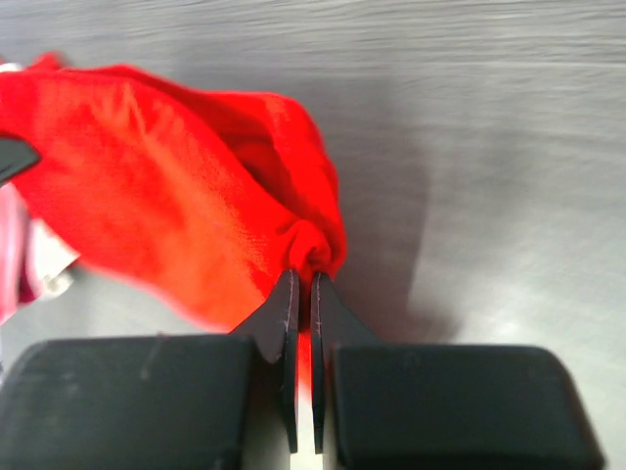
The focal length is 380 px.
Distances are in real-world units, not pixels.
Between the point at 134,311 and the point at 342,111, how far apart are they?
310 mm

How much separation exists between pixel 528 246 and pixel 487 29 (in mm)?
117

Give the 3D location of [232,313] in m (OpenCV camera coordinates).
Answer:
(-0.039, 0.038, 0.182)

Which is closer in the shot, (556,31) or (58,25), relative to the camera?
(556,31)

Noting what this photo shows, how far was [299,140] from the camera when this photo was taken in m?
0.16

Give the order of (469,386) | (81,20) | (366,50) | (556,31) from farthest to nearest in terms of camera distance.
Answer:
(81,20), (366,50), (556,31), (469,386)

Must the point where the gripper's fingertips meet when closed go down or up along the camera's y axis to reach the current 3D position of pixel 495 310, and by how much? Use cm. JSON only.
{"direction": "down", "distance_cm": 2.6}

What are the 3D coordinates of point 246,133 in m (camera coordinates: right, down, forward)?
(-0.031, -0.046, 0.175)

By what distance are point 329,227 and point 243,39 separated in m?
0.20

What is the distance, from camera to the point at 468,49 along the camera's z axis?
0.675ft

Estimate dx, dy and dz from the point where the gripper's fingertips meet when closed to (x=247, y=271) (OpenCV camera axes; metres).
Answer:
(-0.024, -0.003, 0.006)

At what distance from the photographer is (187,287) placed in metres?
0.20

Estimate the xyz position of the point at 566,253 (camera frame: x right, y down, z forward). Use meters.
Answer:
(0.132, 0.010, 0.199)

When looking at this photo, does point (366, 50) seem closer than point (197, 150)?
No

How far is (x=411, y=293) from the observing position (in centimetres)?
24.6

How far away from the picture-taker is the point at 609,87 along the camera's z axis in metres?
0.18

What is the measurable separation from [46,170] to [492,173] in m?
0.25

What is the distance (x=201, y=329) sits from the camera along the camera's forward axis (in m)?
0.36

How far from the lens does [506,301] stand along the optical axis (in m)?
0.22

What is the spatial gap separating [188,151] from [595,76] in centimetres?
19.4

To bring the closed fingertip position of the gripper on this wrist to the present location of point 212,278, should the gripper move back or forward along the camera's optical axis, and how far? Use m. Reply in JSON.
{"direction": "forward", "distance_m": 0.034}

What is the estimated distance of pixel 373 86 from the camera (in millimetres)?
236

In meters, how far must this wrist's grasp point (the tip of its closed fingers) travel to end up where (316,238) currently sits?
0.02

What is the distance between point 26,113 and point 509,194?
0.26 m

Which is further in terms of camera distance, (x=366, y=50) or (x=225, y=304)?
(x=366, y=50)

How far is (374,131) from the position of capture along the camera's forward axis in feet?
0.79

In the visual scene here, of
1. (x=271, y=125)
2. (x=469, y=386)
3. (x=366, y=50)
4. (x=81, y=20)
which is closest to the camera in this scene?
(x=469, y=386)
